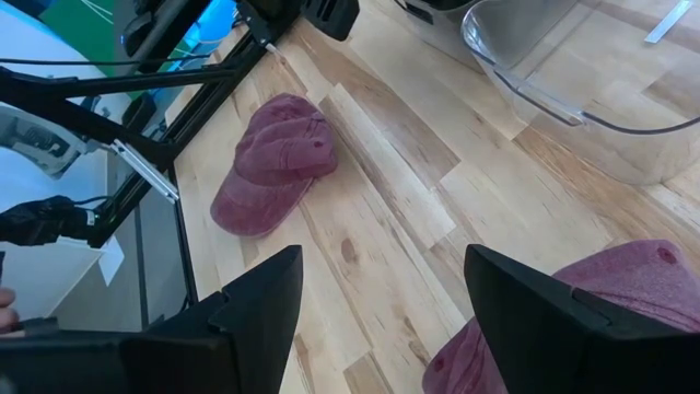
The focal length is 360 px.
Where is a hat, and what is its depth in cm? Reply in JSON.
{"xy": [286, 157], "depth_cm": 41.6}
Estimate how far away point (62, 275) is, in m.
2.771
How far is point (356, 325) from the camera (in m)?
0.359
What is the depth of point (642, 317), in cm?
6.3
